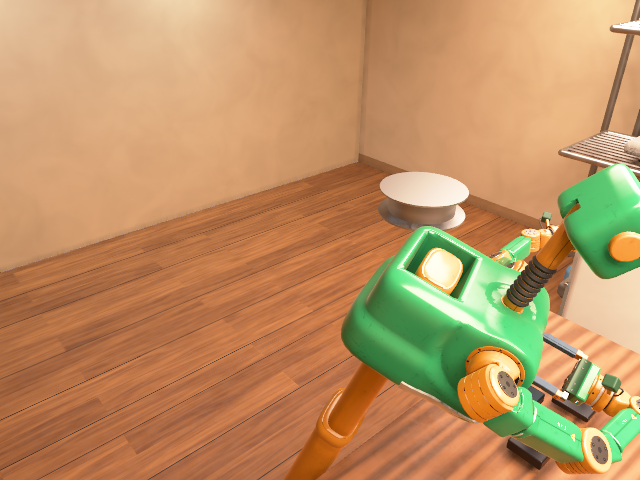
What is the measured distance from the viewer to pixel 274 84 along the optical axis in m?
4.24

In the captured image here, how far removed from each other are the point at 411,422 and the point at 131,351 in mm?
1818

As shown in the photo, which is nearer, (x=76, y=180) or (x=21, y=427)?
(x=21, y=427)

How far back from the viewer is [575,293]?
222.1cm

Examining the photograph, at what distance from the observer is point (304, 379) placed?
8.457ft

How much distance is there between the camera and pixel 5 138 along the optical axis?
3.12 m

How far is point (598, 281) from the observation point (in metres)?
2.13

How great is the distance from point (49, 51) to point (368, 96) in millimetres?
2711

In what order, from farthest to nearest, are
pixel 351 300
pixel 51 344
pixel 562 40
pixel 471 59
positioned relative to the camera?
pixel 471 59 → pixel 562 40 → pixel 351 300 → pixel 51 344

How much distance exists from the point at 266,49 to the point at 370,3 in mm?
1112

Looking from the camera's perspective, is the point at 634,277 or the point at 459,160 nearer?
the point at 634,277

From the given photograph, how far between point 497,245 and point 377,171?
159.1 centimetres

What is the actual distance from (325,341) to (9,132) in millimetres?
2215

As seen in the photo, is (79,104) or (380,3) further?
(380,3)

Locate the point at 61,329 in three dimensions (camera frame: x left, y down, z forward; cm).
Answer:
(140.7, 48.7, 288.8)

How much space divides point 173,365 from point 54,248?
1.50 meters

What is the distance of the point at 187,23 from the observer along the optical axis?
3586 millimetres

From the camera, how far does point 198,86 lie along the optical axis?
3.81 metres

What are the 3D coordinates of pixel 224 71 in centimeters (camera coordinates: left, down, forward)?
(70.3, -124.1, 390.5)

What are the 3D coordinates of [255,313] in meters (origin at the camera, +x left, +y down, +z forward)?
(0.370, 0.421, 3.039)

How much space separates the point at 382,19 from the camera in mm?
4492

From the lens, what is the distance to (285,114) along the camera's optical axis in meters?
4.43

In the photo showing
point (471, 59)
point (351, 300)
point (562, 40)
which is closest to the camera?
point (351, 300)
